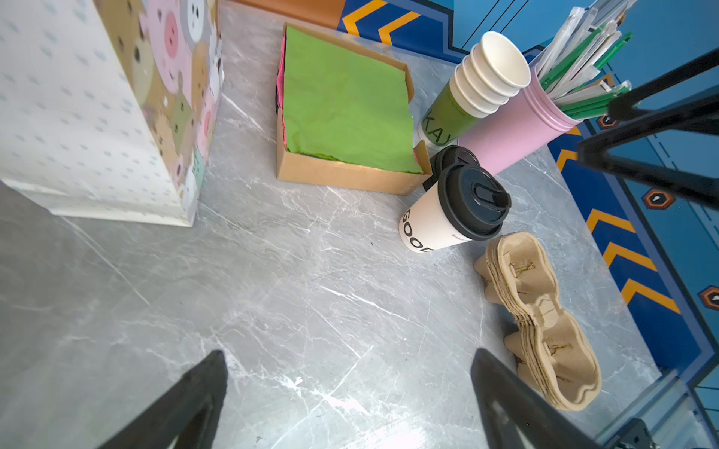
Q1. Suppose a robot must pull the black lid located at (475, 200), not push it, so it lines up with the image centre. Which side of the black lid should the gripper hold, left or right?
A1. Left

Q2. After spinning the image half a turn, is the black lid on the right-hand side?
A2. No

